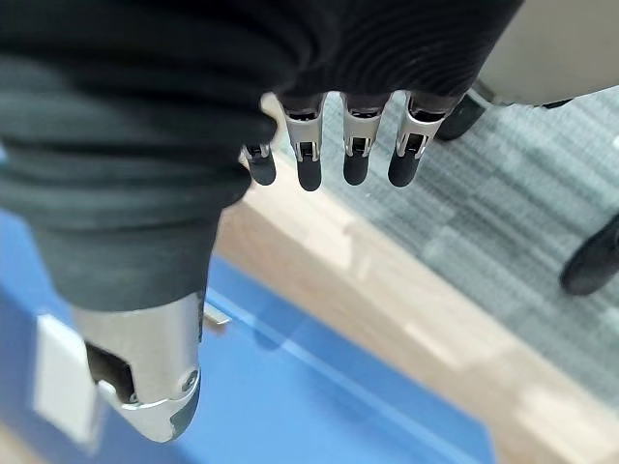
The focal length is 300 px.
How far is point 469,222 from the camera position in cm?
56.0

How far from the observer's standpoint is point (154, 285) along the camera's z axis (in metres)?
0.060

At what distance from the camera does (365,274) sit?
569 millimetres

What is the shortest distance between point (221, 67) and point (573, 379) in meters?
0.782

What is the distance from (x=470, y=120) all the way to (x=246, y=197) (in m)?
0.418

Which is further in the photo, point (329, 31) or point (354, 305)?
point (354, 305)

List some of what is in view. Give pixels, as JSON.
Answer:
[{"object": "light wooden shelf", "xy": [387, 330]}]

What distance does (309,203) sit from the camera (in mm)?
571

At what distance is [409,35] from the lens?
6.3 centimetres

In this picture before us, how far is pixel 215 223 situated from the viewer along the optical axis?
2.59 inches

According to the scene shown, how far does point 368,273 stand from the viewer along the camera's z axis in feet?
1.857

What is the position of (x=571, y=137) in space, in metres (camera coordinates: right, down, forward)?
(0.448, -0.175, 0.487)

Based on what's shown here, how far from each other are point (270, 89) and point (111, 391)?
76 mm

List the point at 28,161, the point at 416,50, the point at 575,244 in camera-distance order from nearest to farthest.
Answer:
the point at 28,161 < the point at 416,50 < the point at 575,244

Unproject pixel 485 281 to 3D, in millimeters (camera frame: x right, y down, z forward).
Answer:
(359, 68, 572)

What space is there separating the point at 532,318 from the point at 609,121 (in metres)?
0.348

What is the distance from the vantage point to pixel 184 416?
8.8 centimetres

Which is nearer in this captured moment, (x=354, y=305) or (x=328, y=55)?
(x=328, y=55)
